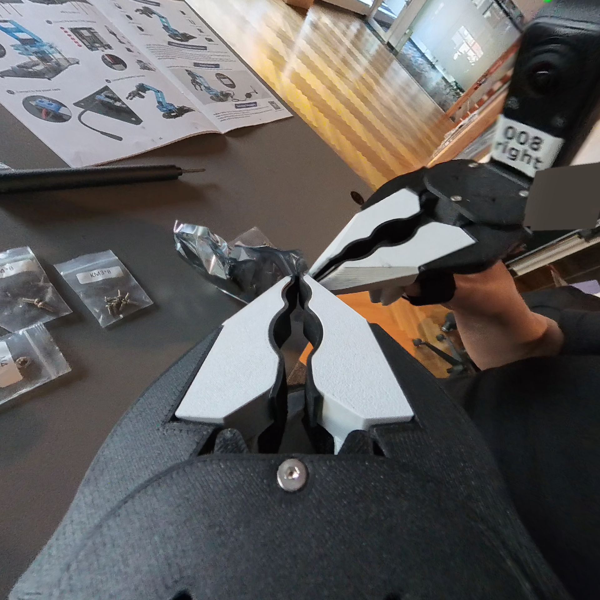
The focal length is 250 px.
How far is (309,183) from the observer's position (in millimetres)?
437

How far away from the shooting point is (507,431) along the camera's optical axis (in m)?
0.18

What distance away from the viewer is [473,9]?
195.98 inches

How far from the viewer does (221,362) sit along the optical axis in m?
0.08

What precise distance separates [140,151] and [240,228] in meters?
0.14

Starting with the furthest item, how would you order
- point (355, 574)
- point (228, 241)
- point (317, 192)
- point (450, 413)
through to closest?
point (317, 192)
point (228, 241)
point (450, 413)
point (355, 574)

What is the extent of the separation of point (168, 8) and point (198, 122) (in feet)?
1.01

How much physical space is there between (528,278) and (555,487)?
555.3 centimetres

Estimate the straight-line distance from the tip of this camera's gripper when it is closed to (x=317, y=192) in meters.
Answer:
0.33

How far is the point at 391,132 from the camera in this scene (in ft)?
13.97

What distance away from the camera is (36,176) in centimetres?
20.6

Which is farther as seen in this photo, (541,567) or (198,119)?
(198,119)

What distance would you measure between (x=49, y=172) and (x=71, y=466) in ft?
0.75

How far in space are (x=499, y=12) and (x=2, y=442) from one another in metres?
8.31

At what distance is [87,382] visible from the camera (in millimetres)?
180

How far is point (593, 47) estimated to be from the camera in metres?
0.10

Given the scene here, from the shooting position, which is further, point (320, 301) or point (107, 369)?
point (107, 369)

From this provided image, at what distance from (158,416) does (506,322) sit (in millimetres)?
270

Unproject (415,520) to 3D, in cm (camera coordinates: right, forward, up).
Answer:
(2.0, 4.4, -3.9)

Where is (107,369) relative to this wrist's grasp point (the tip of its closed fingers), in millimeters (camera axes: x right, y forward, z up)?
(-143, 35, -66)

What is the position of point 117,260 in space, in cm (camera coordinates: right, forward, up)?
(-16.2, 22.4, 3.5)

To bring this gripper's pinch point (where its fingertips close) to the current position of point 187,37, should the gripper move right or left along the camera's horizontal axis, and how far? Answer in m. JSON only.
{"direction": "left", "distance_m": 0.194}

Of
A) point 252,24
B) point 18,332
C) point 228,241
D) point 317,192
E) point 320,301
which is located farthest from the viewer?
point 252,24

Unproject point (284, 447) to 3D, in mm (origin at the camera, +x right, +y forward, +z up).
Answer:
(-14, 239, -140)

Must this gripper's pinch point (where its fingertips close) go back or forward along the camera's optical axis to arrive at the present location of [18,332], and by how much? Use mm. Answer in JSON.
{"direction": "forward", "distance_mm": 19}

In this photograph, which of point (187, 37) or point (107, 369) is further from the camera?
point (187, 37)

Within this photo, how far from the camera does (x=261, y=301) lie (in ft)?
0.36
